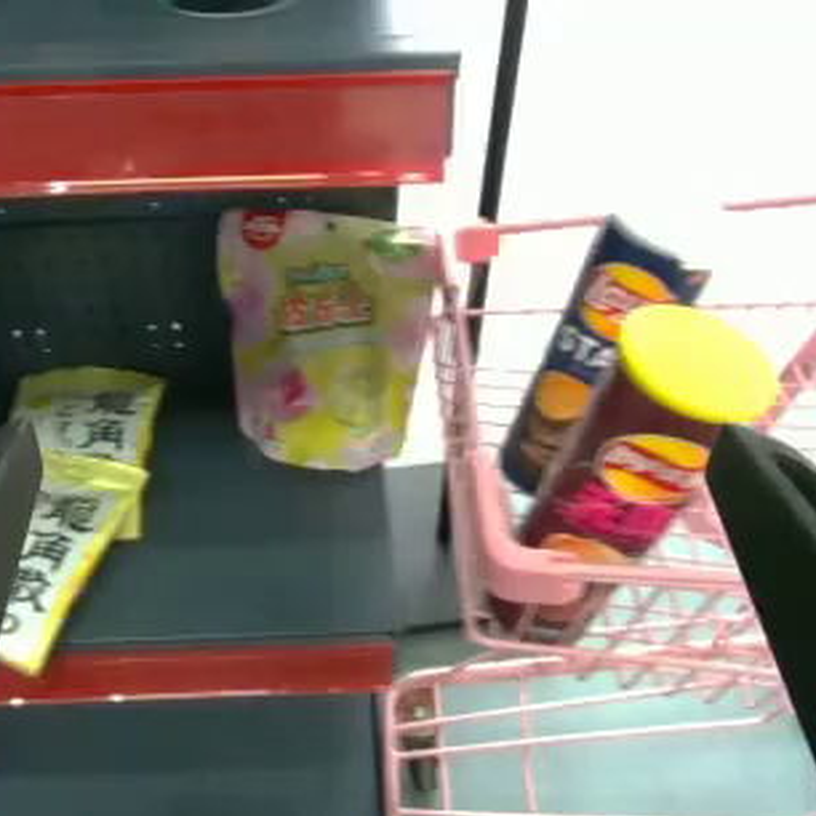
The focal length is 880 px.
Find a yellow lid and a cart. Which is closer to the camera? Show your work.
Yellow lid: at (694, 361), depth ≈ 37.4 cm
Cart: at (612, 809), depth ≈ 105.8 cm
Depths: 37.4 < 105.8
Closer: yellow lid
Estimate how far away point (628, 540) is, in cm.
43.2
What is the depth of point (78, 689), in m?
0.64
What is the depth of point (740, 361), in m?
0.38
